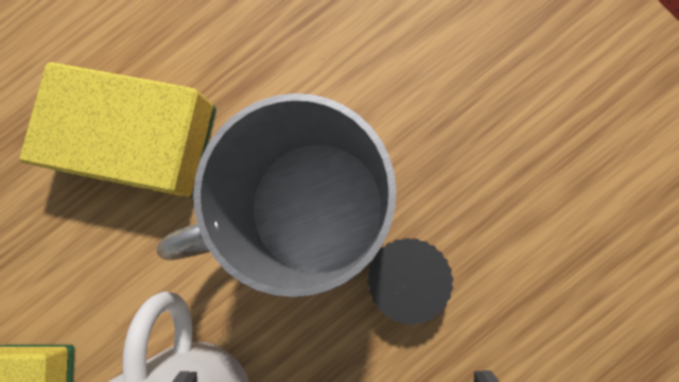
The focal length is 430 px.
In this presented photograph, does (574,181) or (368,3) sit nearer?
(574,181)

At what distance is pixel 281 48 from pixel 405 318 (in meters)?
0.194

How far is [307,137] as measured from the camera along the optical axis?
0.258 meters

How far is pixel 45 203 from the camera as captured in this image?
0.291m

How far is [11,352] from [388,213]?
0.248 meters

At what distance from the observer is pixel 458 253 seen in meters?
0.271

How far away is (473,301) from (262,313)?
0.133 meters

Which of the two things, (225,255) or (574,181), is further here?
(574,181)

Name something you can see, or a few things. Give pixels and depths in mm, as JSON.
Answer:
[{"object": "mug", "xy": [290, 196], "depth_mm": 278}, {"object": "cap", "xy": [410, 280], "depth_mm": 252}, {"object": "sponge", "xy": [119, 128], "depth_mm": 256}]

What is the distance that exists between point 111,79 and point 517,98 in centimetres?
25.5

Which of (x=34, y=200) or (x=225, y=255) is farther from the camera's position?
(x=34, y=200)

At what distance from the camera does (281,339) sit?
27.2 cm

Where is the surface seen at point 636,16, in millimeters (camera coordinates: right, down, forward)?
(194, -114, 281)

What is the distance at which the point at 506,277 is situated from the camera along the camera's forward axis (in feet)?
0.878

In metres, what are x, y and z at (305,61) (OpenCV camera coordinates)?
(-0.023, -0.088, 0.292)

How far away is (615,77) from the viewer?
0.278 m

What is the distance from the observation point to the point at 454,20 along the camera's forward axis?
0.946 feet

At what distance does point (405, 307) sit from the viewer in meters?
0.250
